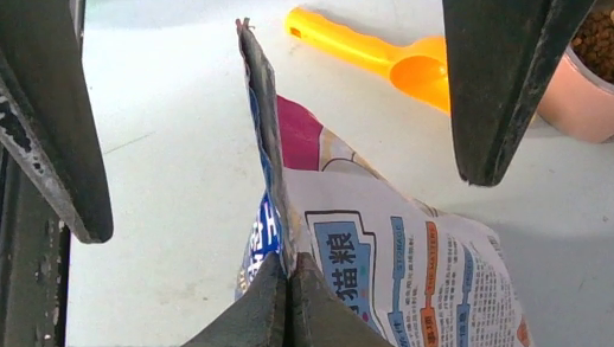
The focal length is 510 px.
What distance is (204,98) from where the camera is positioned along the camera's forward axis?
47.2 cm

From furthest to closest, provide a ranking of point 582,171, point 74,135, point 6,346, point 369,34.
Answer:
point 369,34, point 582,171, point 6,346, point 74,135

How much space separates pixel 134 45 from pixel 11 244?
0.21m

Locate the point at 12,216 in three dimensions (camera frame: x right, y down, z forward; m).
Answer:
(-0.261, 0.038, 0.440)

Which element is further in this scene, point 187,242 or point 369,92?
point 369,92

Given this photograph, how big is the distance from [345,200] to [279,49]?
0.32 m

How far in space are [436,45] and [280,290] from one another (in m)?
0.36

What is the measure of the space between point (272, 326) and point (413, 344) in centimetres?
14.5

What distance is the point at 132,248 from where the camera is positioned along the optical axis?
43.0cm

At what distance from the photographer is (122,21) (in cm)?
50.2

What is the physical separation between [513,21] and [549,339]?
1.214 ft

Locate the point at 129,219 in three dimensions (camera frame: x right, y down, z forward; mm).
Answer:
(-155, 40, 438)

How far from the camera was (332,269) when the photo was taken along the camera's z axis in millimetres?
180

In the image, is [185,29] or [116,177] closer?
[116,177]

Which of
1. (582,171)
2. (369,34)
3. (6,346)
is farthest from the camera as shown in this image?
(369,34)

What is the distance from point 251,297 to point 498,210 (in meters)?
0.37

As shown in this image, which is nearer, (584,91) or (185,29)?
(584,91)

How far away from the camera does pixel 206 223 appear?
0.43 metres

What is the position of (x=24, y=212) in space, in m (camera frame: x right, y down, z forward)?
(-0.250, 0.035, 0.441)

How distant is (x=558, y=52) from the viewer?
0.10 metres

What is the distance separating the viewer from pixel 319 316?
0.308ft

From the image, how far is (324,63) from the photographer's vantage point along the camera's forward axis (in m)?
0.48

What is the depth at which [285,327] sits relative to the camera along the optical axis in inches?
3.61
